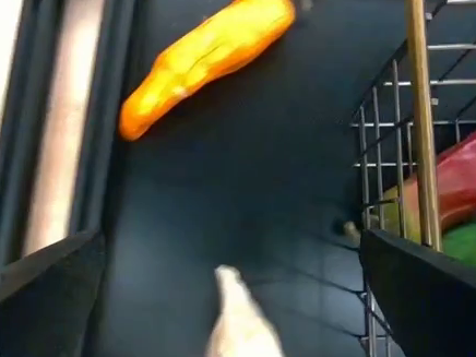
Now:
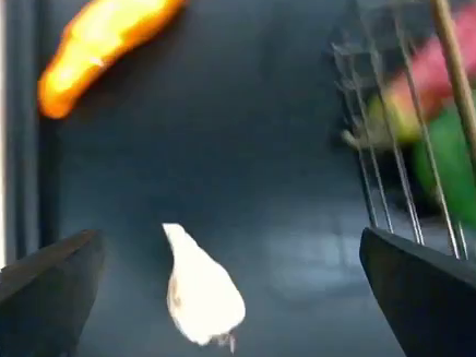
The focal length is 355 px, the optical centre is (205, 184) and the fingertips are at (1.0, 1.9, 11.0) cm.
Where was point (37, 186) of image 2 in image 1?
[102, 199]
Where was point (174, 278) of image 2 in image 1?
[220, 328]
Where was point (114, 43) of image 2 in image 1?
[199, 74]
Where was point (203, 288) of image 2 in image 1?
[248, 349]
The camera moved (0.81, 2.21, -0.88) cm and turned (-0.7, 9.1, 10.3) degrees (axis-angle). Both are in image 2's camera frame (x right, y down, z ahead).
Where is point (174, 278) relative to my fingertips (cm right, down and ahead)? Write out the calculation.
Match in image 1: (220, 328)
Lens distortion: small
With the camera's turn undone = (220, 328) rotated by (0.7, -9.1, -10.3) degrees = (189, 323)
Disparity in y = 323 - 278 = 45 px
Pixels from centre = 323 - 184 = 139 px
Depth = (focal length * move down - pixels from centre * move ahead) / disparity = (355 * 2.21 - 139 * (-0.88)) / 45 = (784.55 - (-122.32)) / 45 = 906.87 / 45 = 20.2 cm
Right of the camera = (x - centre x) * depth / focal length = (174 - 205) * 20.2 / 355 = -1.8 cm
Down from the camera = (y - centre y) * depth / focal length = (278 - 184) * 20.2 / 355 = 5.3 cm
Offset = (right, down, depth) - fingertips = (-1.8, 5.3, 20.2) - (1.0, 1.9, 11.0) = (-2.8, 3.4, 9.2) cm
Between the fingers? no
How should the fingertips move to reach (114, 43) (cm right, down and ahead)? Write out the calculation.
Match in image 1: (199, 74)
Lens distortion: small
With the camera's turn undone = (199, 74) rotated by (0.7, -9.1, -10.3) degrees = (122, 75)
Disparity in y = 75 - 43 = 32 px
Pixels from centre = 75 - 184 = -109 px
Depth = (focal length * move down - pixels from centre * move ahead) / disparity = (355 * 2.21 - (-109) * (-0.88)) / 32 = (784.55 - 95.92) / 32 = 688.63 / 32 = 21.5 cm
Right of the camera = (x - centre x) * depth / focal length = (114 - 205) * 21.5 / 355 = -5.5 cm
Down from the camera = (y - centre y) * depth / focal length = (43 - 184) * 21.5 / 355 = -8.5 cm
Offset = (right, down, depth) - fingertips = (-5.5, -8.5, 21.5) - (1.0, 1.9, 11.0) = (-6.5, -10.4, 10.5) cm
Between the fingers? no
